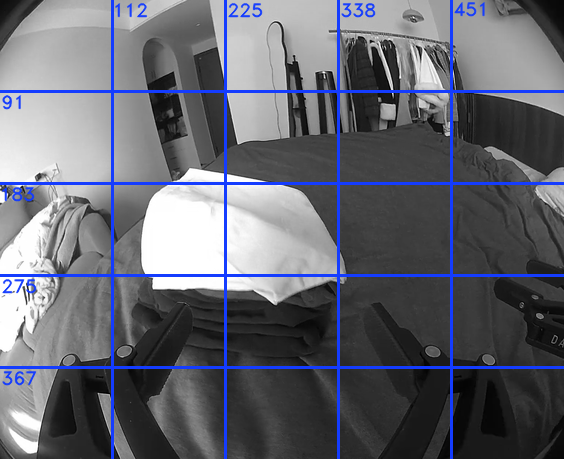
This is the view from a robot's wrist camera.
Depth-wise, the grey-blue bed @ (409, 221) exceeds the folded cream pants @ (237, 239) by 25 centimetres.
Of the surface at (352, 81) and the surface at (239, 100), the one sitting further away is the surface at (239, 100).
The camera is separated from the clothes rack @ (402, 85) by 118 centimetres.
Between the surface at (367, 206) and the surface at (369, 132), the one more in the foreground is the surface at (367, 206).
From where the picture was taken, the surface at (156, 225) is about 21 centimetres away.
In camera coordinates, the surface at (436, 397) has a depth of 4 centimetres.
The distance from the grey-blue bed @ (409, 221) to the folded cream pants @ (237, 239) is 41 centimetres.
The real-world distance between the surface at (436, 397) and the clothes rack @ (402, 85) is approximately 175 centimetres.
